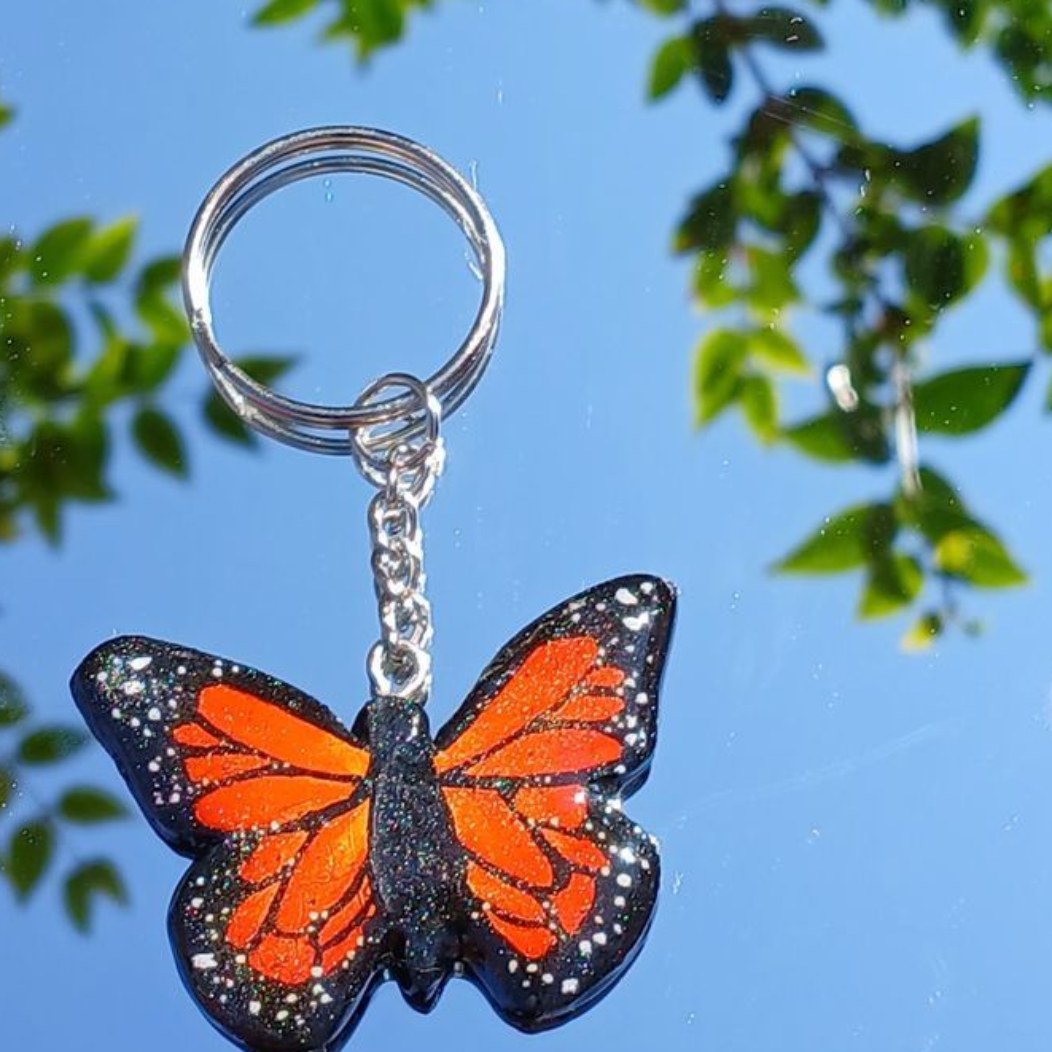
1. how wide is the butterfly keychain, more than 2 cm? Return a boolean.
True
2. What size is the butterfly keychain along its longest edge?
7.8 cm
3. Quick check: width of the butterfly's left wing at (557,801)?
1.9 cm
4. Looking at the picture, what's the actual width of the silver key ring?
3.2 cm
